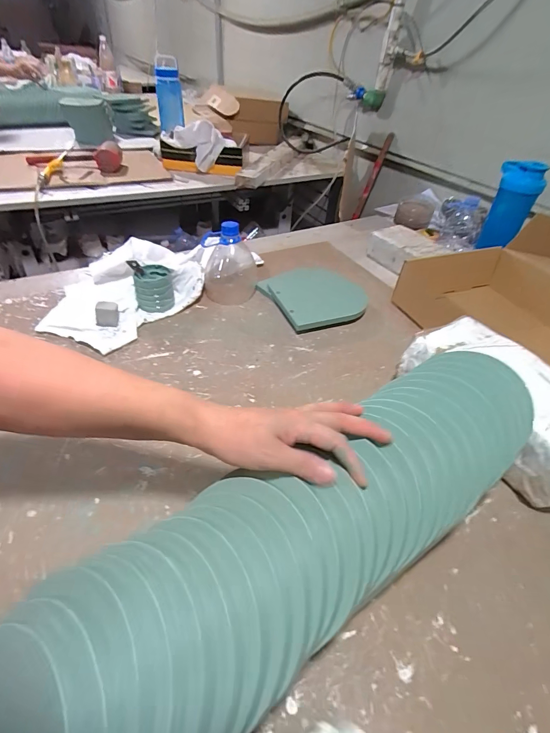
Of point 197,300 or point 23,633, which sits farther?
point 197,300

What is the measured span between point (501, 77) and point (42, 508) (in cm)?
152.9

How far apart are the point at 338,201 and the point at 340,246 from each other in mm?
780

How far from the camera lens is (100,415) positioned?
283 mm

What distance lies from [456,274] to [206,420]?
26.50 inches

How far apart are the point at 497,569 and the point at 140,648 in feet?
1.16

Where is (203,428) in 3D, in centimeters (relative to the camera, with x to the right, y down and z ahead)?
(-5.7, 4.9, 28.9)

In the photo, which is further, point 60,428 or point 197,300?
point 197,300

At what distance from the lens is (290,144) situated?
5.512 ft

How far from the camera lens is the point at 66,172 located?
4.472ft

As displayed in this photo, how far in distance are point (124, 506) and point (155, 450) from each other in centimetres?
7.4

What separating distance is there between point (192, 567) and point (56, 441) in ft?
0.98

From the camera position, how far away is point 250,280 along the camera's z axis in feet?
2.45

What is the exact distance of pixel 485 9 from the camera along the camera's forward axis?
0.82m

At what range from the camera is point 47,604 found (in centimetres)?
23.3

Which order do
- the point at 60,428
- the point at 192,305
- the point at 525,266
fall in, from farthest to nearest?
the point at 525,266, the point at 192,305, the point at 60,428

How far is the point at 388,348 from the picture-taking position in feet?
2.03

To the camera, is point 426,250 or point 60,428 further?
point 426,250

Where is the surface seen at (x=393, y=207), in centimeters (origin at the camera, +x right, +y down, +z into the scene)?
(39.2, -52.6, 120.3)

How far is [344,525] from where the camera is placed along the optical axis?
285mm

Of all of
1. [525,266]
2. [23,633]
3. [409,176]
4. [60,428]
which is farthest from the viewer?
[409,176]

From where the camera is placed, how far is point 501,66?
1040 millimetres

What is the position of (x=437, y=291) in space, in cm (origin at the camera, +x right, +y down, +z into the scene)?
(33.9, -15.6, 76.2)
